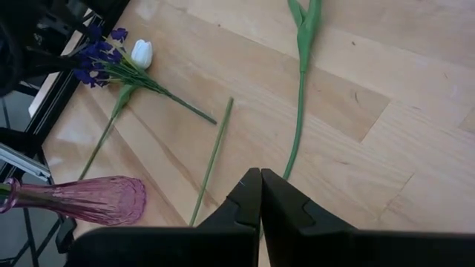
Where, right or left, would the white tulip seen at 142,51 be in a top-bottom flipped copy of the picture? left
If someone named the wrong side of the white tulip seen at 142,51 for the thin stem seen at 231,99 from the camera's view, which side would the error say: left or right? left
